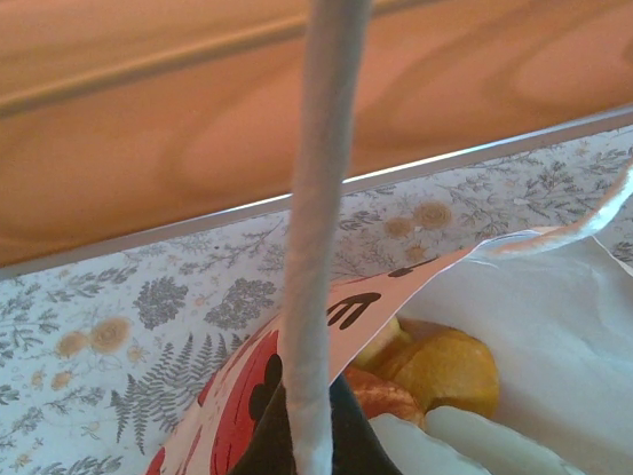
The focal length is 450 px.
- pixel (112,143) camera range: 46.6 centimeters.
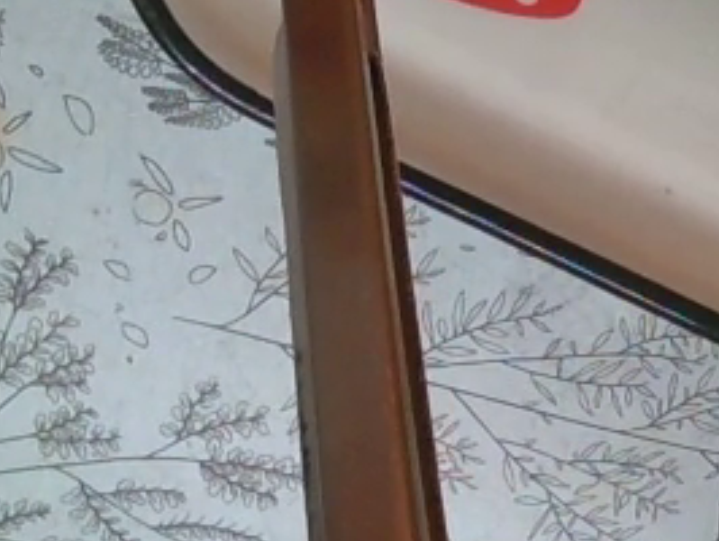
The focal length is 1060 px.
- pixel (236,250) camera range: 24.2 centimeters.
